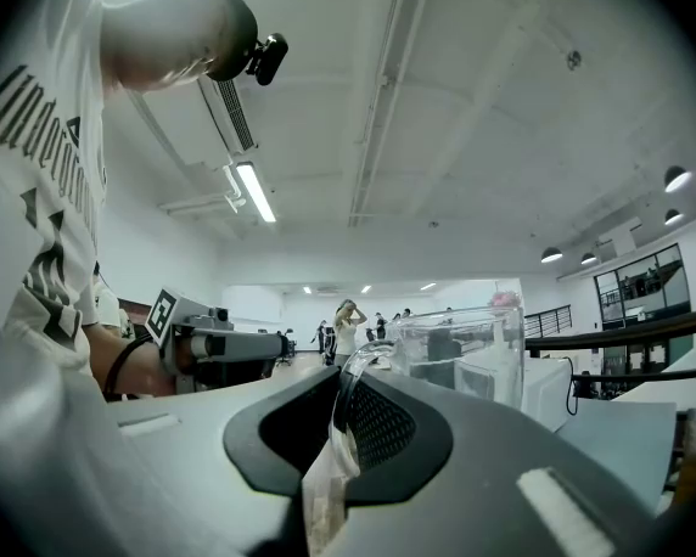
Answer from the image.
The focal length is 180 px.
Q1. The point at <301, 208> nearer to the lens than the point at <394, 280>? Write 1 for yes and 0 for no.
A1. 1

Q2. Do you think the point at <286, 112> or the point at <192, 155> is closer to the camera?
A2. point at <192, 155>

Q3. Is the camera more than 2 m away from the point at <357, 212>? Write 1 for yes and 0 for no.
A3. 1

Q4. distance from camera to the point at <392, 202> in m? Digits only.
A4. 3.52

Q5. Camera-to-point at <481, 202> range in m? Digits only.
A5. 3.40

